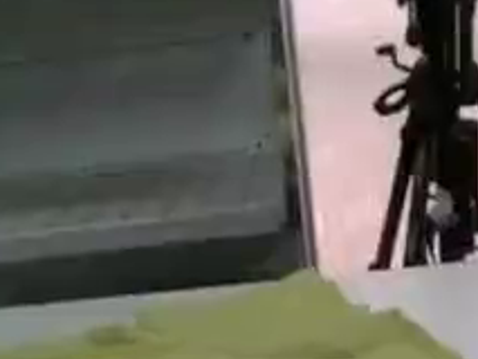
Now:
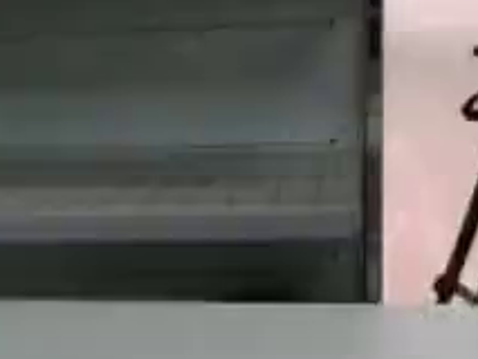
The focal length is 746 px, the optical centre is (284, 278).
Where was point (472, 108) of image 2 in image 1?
[384, 103]
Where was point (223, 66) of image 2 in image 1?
[147, 85]
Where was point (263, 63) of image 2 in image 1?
[185, 80]
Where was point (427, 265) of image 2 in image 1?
[359, 254]
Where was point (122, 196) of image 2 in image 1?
[62, 216]
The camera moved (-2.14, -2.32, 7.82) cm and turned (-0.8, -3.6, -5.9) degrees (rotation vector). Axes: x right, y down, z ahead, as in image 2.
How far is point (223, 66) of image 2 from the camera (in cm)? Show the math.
In image 1: (147, 85)
Lens distortion: small
Corrected for the turn = (147, 85) rotated by (0.8, 3.6, 5.9) degrees = (215, 65)
Parallax in x = 215 - 223 = -8 px, too small to triangulate
Depth by eye: about 127.6 cm
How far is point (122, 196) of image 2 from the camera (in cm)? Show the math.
In image 1: (62, 216)
Lens distortion: small
Corrected for the turn = (62, 216) rotated by (0.8, 3.6, 5.9) degrees = (120, 187)
Parallax in y = 187 - 196 = -9 px, too small to triangulate
Depth by eye: about 108.6 cm
